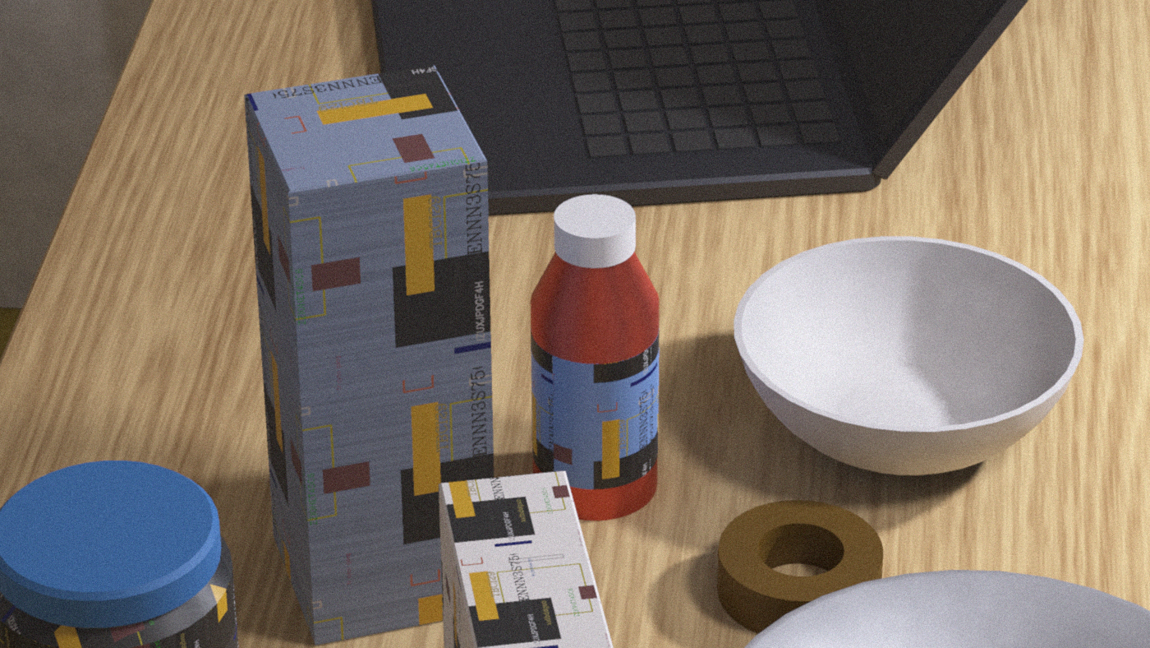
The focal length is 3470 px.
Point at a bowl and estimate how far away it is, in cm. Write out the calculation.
Position in the image: (907, 351)
Opposite edges: (741, 355), (1081, 355)
Size in pixels = 1081 - 741 = 340 px
Actual size ≈ 13.1 cm
Depth = focal length · actual size / size in pixels = 3470 · 13.1 / 340 = 133.7 cm
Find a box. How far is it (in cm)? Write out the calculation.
Position in the image: (370, 336)
Opposite edges: (361, 76), (398, 628)
Size in pixels = √((398 - 361)² + (628 - 76)²) = 553 px
Actual size ≈ 20.5 cm
Depth = focal length · actual size / size in pixels = 3470 · 20.5 / 553 = 128.6 cm
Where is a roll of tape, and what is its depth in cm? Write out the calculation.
Position in the image: (792, 543)
Opposite edges: (717, 587), (866, 521)
Size in pixels = √((866 - 717)² + (587 - 521)²) = 163 px
Actual size ≈ 6.3 cm
Depth = focal length · actual size / size in pixels = 3470 · 6.3 / 163 = 134.1 cm
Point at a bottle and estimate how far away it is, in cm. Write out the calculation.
Position in the image: (596, 361)
Opposite edges: (595, 195), (595, 520)
Size in pixels = 520 - 195 = 325 px
Actual size ≈ 12.8 cm
Depth = focal length · actual size / size in pixels = 3470 · 12.8 / 325 = 136.7 cm
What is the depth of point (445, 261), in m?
1.185
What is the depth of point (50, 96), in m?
2.950
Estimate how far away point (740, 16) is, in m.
1.623
